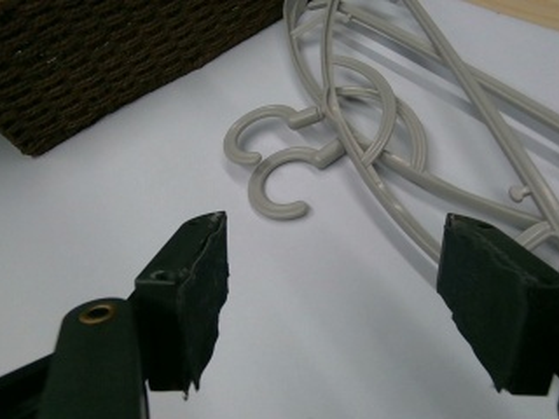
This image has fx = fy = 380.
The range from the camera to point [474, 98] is 0.25 m.
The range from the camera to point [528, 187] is 0.22 m.
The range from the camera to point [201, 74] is 0.40 m.
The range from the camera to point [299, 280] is 0.24 m.
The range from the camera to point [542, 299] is 0.06 m.
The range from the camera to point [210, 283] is 0.09 m.
